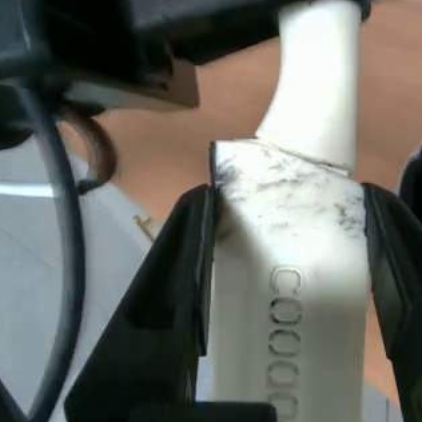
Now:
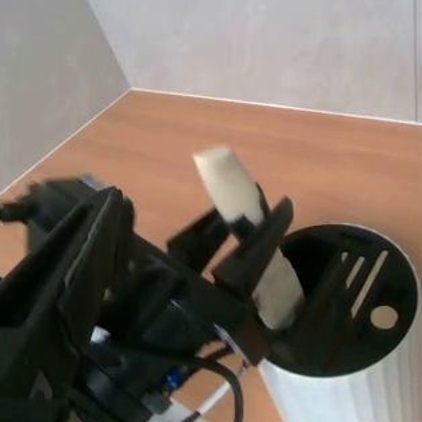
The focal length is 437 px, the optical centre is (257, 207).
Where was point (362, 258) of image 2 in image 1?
out of view
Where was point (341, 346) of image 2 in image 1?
out of view
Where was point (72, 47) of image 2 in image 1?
out of view
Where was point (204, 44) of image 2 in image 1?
out of view
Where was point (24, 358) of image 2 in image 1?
on the gripper
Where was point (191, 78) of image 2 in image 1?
out of view
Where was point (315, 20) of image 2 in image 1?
out of view
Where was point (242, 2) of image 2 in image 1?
out of view
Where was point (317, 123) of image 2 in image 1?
out of view
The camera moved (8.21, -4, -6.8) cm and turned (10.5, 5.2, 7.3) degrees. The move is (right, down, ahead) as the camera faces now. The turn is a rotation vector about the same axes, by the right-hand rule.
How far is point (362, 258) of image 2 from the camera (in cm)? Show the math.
Match in image 1: out of view, so can't triangulate
Depth ≈ 35.4 cm
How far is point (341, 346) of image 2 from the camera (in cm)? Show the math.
Match in image 1: out of view, so can't triangulate
Depth ≈ 30.5 cm
